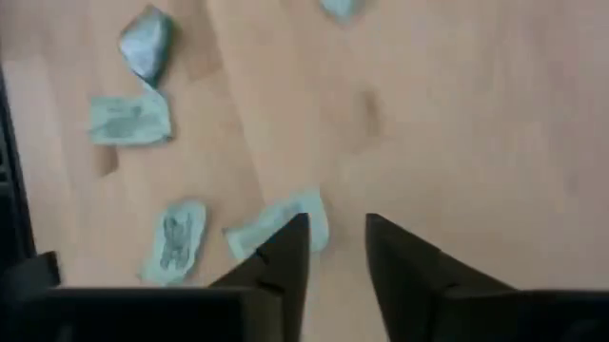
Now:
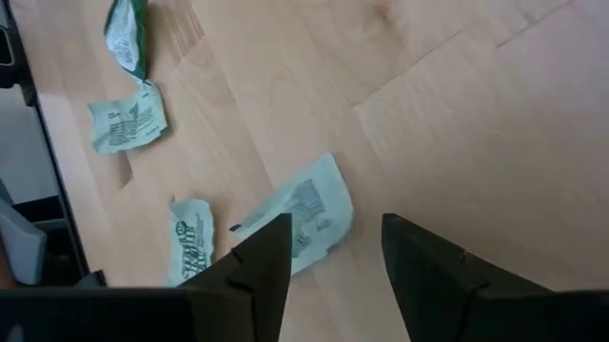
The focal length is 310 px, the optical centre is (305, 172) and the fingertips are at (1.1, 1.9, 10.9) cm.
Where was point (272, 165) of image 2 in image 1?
[268, 186]
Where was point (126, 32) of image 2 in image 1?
[147, 43]
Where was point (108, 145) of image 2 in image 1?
[101, 136]
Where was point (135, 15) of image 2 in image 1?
[162, 33]
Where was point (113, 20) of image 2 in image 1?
[135, 27]
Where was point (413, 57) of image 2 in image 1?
[387, 136]
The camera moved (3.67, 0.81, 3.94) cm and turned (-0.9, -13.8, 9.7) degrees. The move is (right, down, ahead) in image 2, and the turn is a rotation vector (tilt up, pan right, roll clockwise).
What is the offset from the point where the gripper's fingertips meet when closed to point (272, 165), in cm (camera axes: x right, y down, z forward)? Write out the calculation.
Same point in image 1: (268, 186)
Lens distortion: small
Corrected for the turn = (268, 186) rotated by (0.9, 13.8, -9.7) degrees = (345, 181)
Shift in x = 345 − 272 = 73 px
Pixels from centre = 345 − 305 = 40 px
Depth = (focal length × move right − pixels from centre × move ahead) / shift = (310 × 3.67 − 40 × 3.94) / 73 = (1137.7 − 157.6) / 73 = 980.1 / 73 = 13.4 cm
Right of the camera = (x − centre x) × depth / focal length = (272 − 305) × 13.4 / 310 = -1.4 cm
Down from the camera = (y − centre y) × depth / focal length = (165 − 172) × 13.4 / 310 = -0.3 cm
From the fingertips = (right, down, depth) − fingertips = (-1.4, -0.3, 13.4) − (1.1, 1.9, 10.9) = (-2.5, -2.2, 2.5) cm
Between the fingers? no
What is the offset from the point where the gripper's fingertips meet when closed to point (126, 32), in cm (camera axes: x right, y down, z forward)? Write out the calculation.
Same point in image 1: (147, 43)
Lens distortion: small
Corrected for the turn = (147, 43) rotated by (0.9, 13.8, -9.7) degrees = (214, 70)
Shift in x = 214 − 126 = 88 px
Pixels from centre = 214 − 305 = -91 px
Depth = (focal length × move right − pixels from centre × move ahead) / shift = (310 × 3.67 − (-91) × 3.94) / 88 = (1137.7 − (-358.54)) / 88 = 1496.24 / 88 = 17.0 cm
Right of the camera ≈ -10.0 cm
Down from the camera ≈ -7.8 cm
From the fingertips = (right, down, depth) − fingertips = (-10.0, -7.8, 17.0) − (1.1, 1.9, 10.9) = (-11.1, -9.7, 6.1) cm
Between the fingers? no
